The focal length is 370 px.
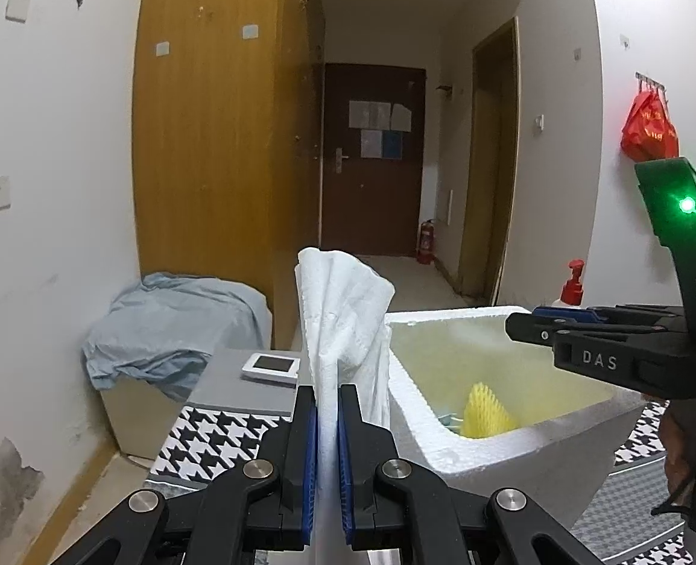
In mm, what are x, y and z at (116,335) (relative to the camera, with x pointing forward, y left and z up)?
(1014, 740, -164)

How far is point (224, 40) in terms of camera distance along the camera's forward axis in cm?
111.9

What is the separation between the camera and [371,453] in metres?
0.086

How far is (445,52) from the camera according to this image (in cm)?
314.5

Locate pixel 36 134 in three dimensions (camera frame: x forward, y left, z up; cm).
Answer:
(69.5, 85.0, 43.1)

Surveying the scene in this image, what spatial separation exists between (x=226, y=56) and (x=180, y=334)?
101.2 centimetres

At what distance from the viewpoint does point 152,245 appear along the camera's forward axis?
1379 mm

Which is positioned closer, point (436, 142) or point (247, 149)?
point (247, 149)

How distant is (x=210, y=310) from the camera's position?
3.961 feet

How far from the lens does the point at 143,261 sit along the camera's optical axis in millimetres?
1401

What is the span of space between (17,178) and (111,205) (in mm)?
491

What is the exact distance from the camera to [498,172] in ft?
8.238

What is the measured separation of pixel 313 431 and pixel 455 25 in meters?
3.772

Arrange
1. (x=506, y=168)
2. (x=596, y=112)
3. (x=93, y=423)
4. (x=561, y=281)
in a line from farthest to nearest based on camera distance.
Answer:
(x=506, y=168), (x=561, y=281), (x=596, y=112), (x=93, y=423)

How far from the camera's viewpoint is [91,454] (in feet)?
3.211

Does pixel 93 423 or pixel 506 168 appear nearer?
pixel 93 423

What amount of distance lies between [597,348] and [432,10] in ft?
12.414

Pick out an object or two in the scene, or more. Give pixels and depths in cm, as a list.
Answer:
- white foam box [449,460]: 14.9 cm
- white paper tissue [344,327]: 13.0 cm
- blue-grey sheet [178,327]: 108.7 cm
